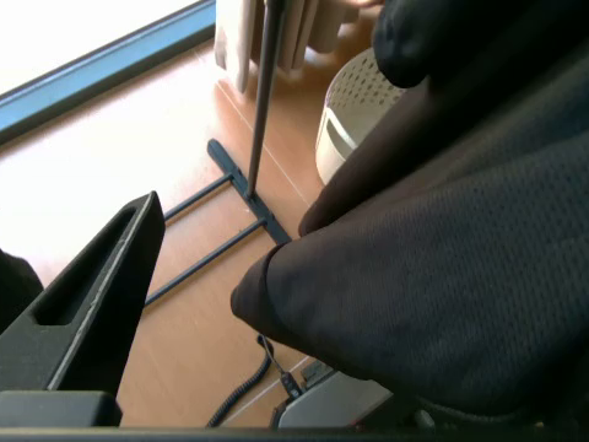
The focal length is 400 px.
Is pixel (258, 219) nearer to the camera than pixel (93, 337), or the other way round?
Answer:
Pixel (93, 337)
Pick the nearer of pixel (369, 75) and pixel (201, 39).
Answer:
Pixel (369, 75)
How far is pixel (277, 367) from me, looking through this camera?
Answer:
103.3 cm
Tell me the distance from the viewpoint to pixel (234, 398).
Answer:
101.3 cm
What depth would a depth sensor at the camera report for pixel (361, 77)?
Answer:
96.4 cm
